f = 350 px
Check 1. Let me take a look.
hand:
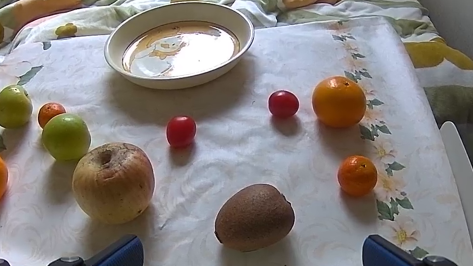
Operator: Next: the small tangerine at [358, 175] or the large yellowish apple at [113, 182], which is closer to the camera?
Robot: the large yellowish apple
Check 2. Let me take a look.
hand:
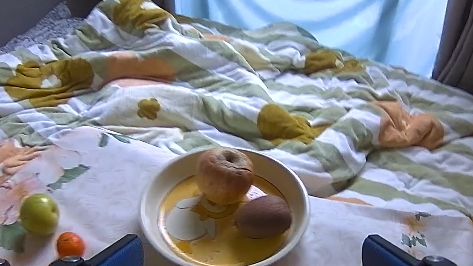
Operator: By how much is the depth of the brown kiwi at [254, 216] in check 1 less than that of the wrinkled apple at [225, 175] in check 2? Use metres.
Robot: 0.130 m
